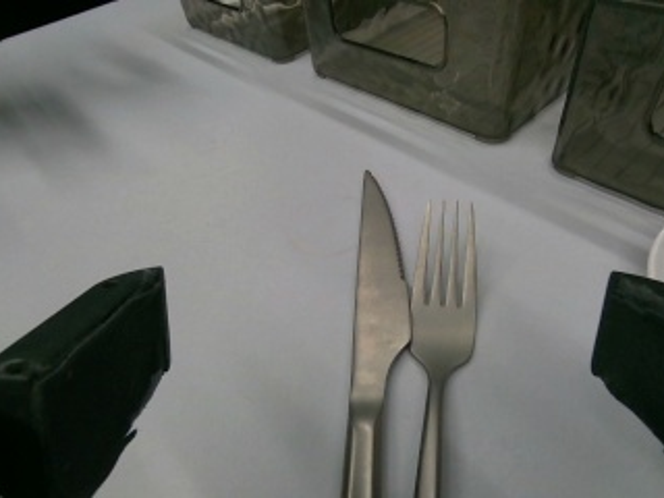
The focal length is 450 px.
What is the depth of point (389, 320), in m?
0.165
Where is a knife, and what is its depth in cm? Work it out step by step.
Location: (380, 326)
Edge pixels: (353, 334), (409, 338)
Size in the image = √((409 − 353)² + (338 − 334)²) = 56 px
Physical size ≈ 2.0 cm
Distance = focal length × physical size ÷ size in the image = 450 × 2.0 ÷ 56 = 16.1 cm
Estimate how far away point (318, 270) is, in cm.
18.9
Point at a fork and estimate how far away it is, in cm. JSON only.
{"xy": [445, 320], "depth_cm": 16.2}
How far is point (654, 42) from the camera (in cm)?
15.0
